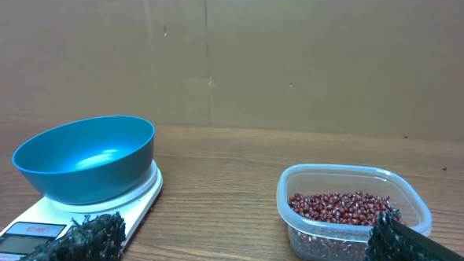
Measured against the claw, the empty blue bowl seen at x=85, y=158 lies left.
The picture puts the empty blue bowl seen at x=85, y=158 at a depth of 406mm.
The lateral correction needed for the white scale seen at x=32, y=226 is to the left.
